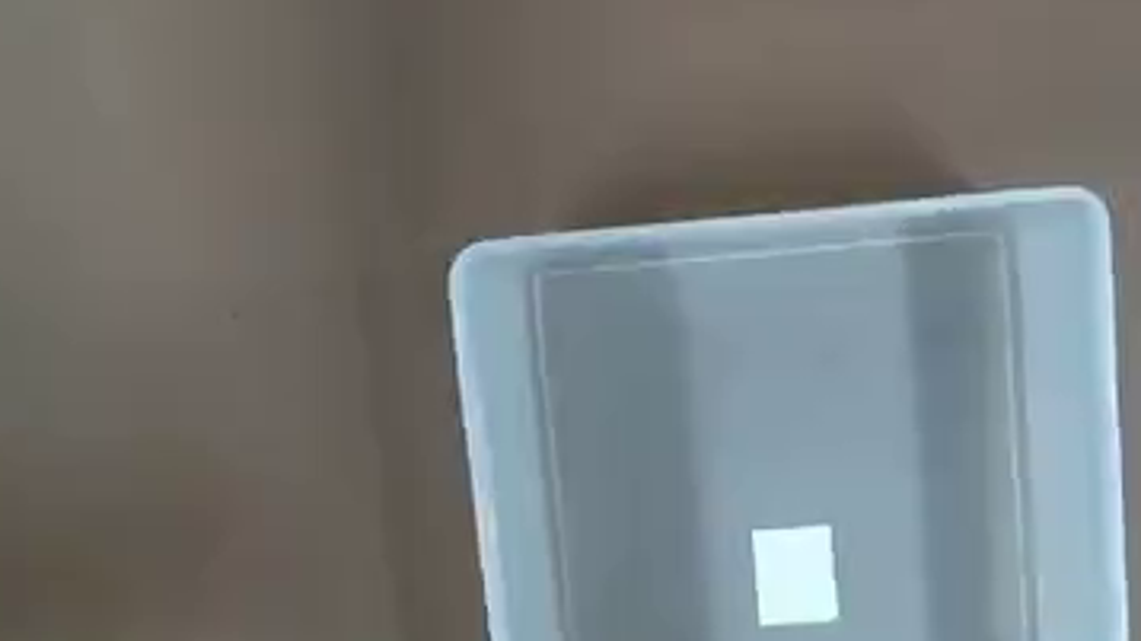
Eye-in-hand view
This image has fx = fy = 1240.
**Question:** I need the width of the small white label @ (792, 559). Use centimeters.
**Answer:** About 3.5 centimeters.

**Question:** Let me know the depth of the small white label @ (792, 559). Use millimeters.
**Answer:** About 564 millimeters.

